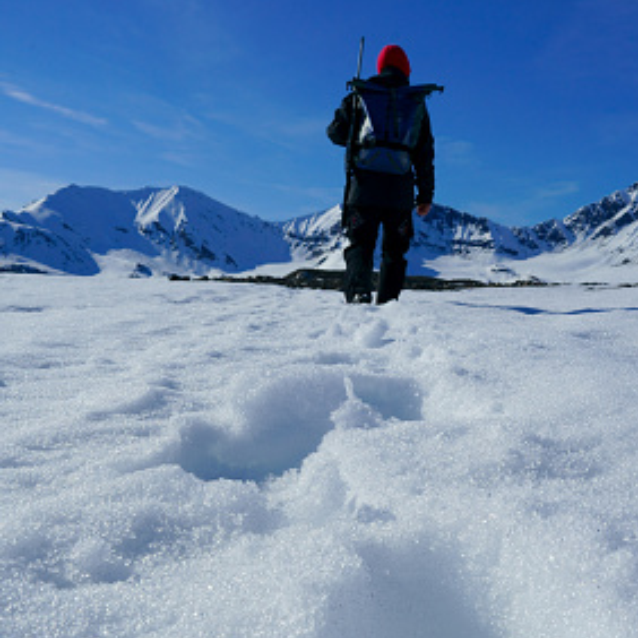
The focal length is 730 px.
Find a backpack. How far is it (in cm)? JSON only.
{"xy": [388, 125], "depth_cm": 493.6}
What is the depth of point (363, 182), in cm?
513.6
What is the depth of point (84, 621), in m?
1.712
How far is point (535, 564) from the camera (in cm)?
178.3
